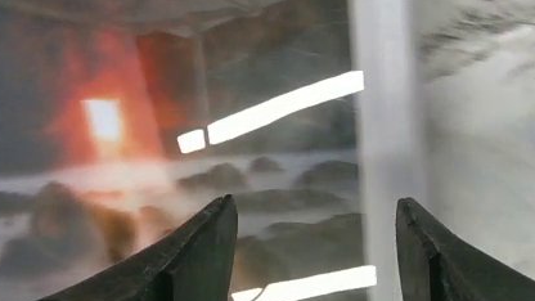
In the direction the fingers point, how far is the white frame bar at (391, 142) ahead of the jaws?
Approximately 60 mm.
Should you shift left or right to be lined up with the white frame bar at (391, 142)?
Should be right.
